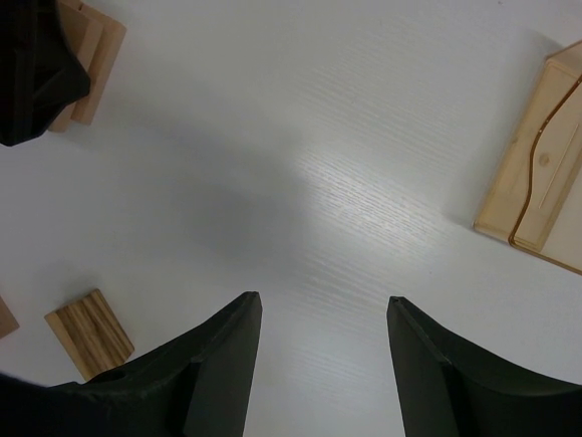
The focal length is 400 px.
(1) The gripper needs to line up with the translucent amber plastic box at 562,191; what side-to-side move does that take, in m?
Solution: Estimate: 0.209 m to the right.
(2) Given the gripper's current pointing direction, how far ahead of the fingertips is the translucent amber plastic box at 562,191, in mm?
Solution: 177 mm along the approach axis.
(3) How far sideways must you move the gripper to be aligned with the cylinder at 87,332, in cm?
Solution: Best guess: 17.5 cm to the left.
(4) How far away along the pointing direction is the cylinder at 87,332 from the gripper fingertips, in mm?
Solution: 62 mm or so.
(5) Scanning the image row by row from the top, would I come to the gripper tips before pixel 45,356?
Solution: Yes.
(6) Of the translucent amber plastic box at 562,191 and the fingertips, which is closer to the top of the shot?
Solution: The translucent amber plastic box at 562,191 is nearer the top of the shot than the fingertips.
